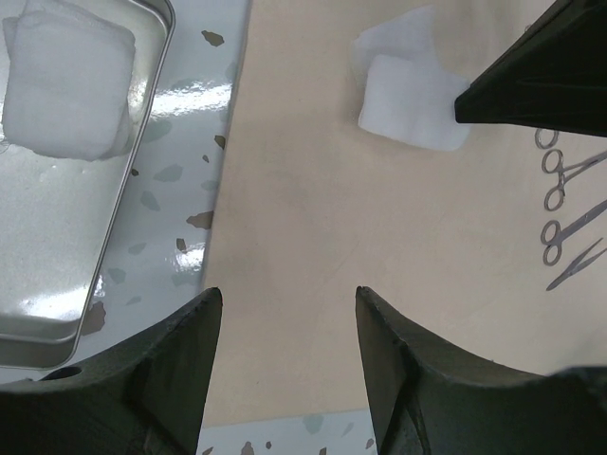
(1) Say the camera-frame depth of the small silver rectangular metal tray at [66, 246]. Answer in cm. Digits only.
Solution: 20.7
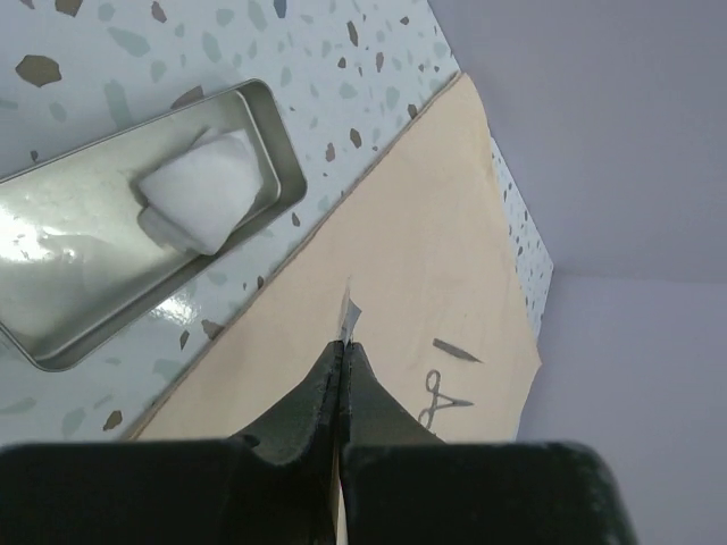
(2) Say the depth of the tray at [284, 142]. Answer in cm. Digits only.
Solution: 31.2
